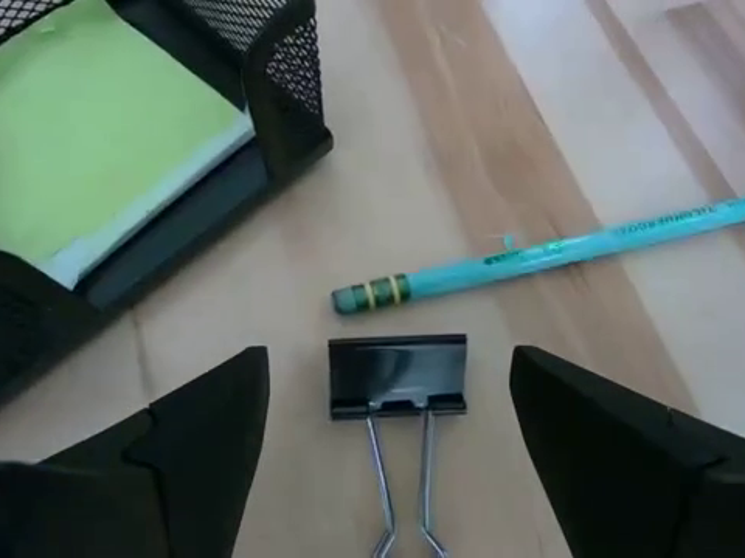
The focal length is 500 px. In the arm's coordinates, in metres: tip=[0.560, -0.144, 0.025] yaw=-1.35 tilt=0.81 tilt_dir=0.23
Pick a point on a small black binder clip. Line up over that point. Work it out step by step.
Small black binder clip: at (395, 377)
Where the gripper would land: (389, 389)
Offset right in the image ≈ 0.002 m
Offset up in the image ≈ 0.004 m
Image right, in the arm's axes = (cos(yaw), sin(yaw)) = (cos(-1.35), sin(-1.35)) = (0.219, -0.976)
Image up, in the arm's axes = (-sin(yaw), cos(yaw)) = (0.976, 0.219)
Move = offset right · image right + offset up · image up = 0.002 · (0.219, -0.976) + 0.004 · (0.976, 0.219) = (0.004, -0.001) m
New position = tip + move = (0.560, -0.144) + (0.004, -0.001) = (0.564, -0.145) m
Length of the move = √(0.004² + (-0.001)²) = 0.004 m
Lined up before the move (within 0.02 m)? 0.004 < 0.02, so yes
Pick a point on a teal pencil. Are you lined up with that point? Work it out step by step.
Teal pencil: at (593, 245)
Where the gripper would land: (389, 389)
Offset right in the image ≈ 0.057 m
Offset up in the image ≈ 0.038 m
Image right, in the arm's axes = (cos(yaw), sin(yaw)) = (cos(-1.35), sin(-1.35)) = (0.219, -0.976)
Image up, in the arm's axes = (-sin(yaw), cos(yaw)) = (0.976, 0.219)
Move = offset right · image right + offset up · image up = 0.057 · (0.219, -0.976) + 0.038 · (0.976, 0.219) = (0.050, -0.047) m
New position = tip + move = (0.560, -0.144) + (0.050, -0.047) = (0.610, -0.191) m
Length of the move = √(0.050² + (-0.047)²) = 0.069 m
Lined up (within 0.02 m)? 0.069 ≥ 0.02, so no
